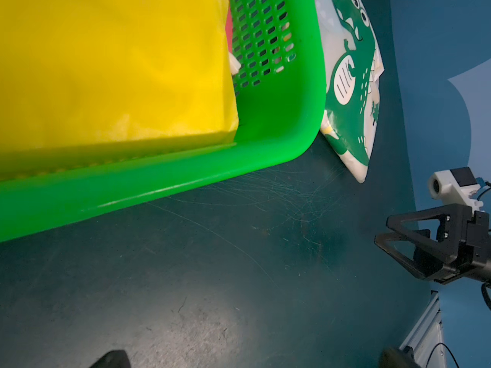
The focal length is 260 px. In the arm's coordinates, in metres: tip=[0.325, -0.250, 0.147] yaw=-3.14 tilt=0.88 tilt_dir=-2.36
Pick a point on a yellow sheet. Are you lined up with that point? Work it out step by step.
Yellow sheet: at (60, 64)
Where the gripper would land if it went straight down: (143, 281)
Error right in the picture: about -0.062 m
Error up in the picture: about 0.101 m
Picture right, in the arm's axes = (cos(yaw), sin(yaw)) = (cos(-3.14), sin(-3.14)) = (-1.000, -0.002)
Picture up, in the arm's axes = (-sin(yaw), cos(yaw)) = (0.002, -1.000)
Move = error right * picture right + error up * picture up = -0.062 * (-1.000, -0.002) + 0.101 * (0.002, -1.000) = (0.062, -0.101) m
New position = tip + move = (0.325, -0.250) + (0.062, -0.101) = (0.387, -0.351) m
Length of the move = sqrt(0.062^2 + (-0.101)^2) = 0.119 m
Lined up (within 0.02 m)? 0.119 >= 0.02, so no
